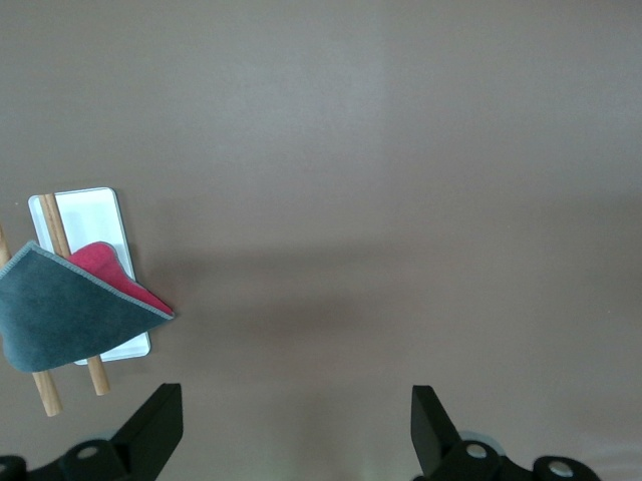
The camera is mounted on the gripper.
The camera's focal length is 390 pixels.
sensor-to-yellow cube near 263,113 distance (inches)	No yellow cube in view
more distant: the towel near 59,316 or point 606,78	point 606,78
